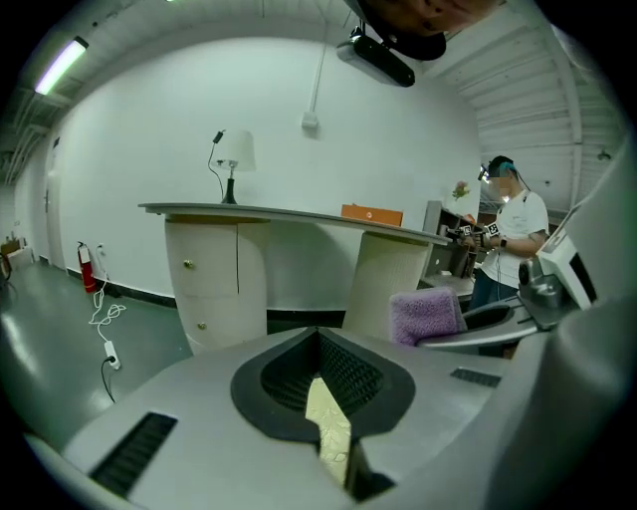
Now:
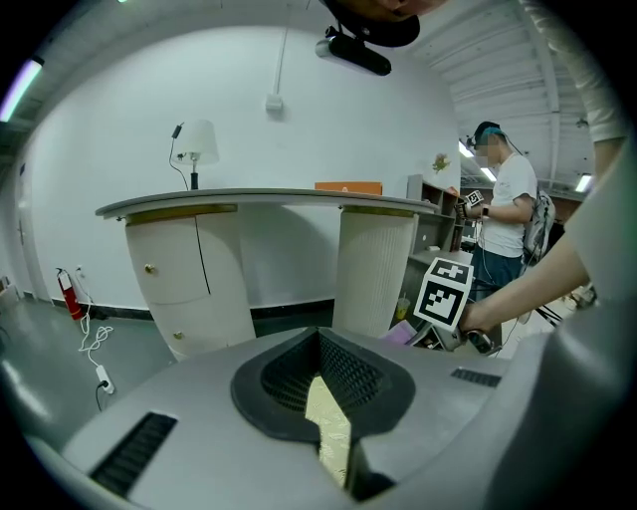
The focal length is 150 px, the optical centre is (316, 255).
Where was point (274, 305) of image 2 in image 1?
[287, 309]
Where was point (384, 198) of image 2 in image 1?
[403, 229]
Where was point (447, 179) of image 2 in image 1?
[465, 207]
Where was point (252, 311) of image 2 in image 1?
[268, 312]
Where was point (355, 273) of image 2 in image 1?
[369, 291]
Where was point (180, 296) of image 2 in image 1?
[211, 292]
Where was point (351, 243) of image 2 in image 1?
[369, 263]
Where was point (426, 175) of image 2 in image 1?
[445, 202]
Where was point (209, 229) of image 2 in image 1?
[244, 236]
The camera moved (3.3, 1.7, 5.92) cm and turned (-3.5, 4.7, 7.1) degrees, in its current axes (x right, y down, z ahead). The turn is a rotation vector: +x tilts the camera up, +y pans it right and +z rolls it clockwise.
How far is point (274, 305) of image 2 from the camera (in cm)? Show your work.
Match in image 1: (287, 309)
Lens distortion: small
Corrected for the turn = (287, 309) rotated by (3.5, -4.7, -7.1) degrees = (281, 304)
Parallax in x = 281 − 274 = 7 px, too small to triangulate
Depth by eye ≈ 96.3 cm
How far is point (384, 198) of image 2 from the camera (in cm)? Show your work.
Match in image 1: (403, 229)
Lens distortion: too large to triangulate
Depth by eye ≈ 34.8 cm
